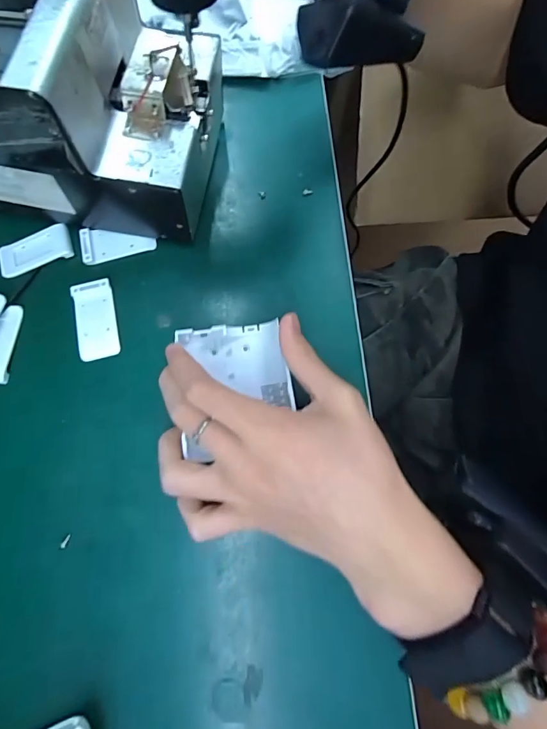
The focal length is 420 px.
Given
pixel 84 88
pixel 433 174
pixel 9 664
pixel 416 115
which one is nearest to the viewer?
pixel 84 88

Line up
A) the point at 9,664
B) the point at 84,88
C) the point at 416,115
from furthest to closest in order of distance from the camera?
the point at 416,115, the point at 9,664, the point at 84,88

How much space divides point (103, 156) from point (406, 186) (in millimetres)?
305

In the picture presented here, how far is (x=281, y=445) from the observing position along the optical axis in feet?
0.745

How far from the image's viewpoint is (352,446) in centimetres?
23.5

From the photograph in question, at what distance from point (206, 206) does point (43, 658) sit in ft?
1.013

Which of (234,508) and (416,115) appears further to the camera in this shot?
(416,115)

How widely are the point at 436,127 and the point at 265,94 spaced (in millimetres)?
162

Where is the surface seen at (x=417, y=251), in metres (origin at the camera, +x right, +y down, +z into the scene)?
(0.148, -0.129, 0.454)

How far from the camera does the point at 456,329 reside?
1.327 ft

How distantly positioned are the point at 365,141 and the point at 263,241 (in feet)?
0.567

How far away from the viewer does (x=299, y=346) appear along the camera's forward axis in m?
0.259

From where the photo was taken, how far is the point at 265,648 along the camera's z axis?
0.270 m

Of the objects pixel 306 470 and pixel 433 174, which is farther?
pixel 433 174

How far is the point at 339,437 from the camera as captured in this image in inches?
9.26

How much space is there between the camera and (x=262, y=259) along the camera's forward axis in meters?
0.310

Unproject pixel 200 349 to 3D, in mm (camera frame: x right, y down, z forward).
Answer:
(-51, -14, 274)

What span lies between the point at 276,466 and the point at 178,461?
0.057 metres

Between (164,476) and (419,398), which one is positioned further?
(419,398)

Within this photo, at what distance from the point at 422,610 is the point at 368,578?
0.024m

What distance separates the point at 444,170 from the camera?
39.6cm

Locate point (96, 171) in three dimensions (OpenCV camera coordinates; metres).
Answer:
(-0.105, -0.114, 0.212)

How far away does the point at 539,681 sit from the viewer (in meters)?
0.225
